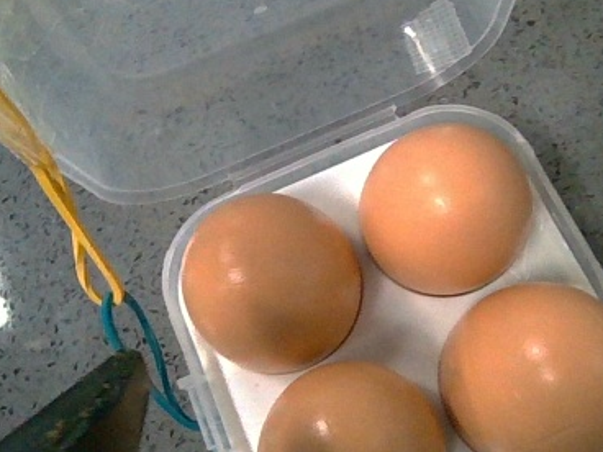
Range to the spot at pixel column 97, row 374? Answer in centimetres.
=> approx. 9.3 centimetres
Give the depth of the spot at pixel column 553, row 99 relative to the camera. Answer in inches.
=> approx. 8.2 inches
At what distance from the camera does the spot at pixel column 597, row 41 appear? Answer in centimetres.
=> approx. 21.3 centimetres
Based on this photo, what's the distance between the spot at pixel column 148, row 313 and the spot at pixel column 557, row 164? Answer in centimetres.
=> approx. 13.4 centimetres
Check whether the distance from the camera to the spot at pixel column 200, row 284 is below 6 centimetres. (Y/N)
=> N
